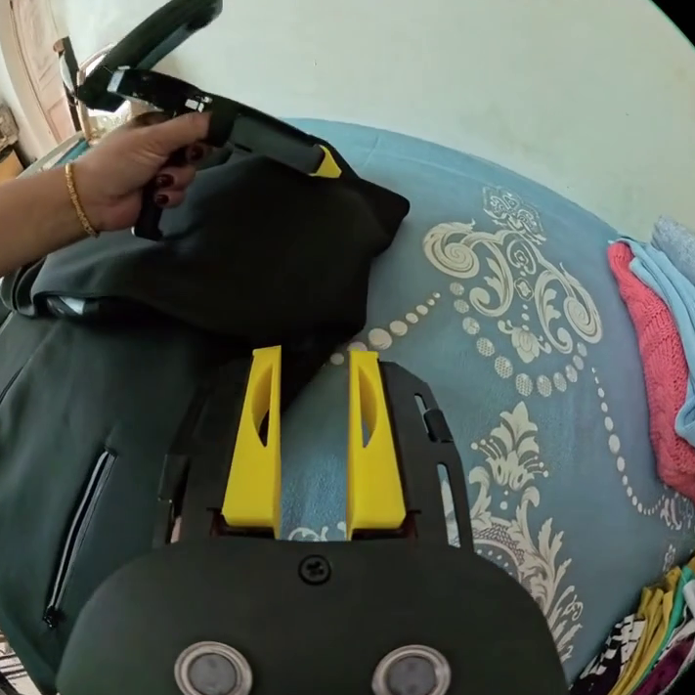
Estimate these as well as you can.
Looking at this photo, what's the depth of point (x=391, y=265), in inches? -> 10.5 inches, roughly.
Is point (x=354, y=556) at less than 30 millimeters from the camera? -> no
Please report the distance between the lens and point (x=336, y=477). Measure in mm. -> That's 172 millimeters.
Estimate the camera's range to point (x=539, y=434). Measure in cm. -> 19.4 centimeters.
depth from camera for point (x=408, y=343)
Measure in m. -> 0.225 meters from the camera.
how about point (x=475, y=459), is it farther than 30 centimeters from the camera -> no
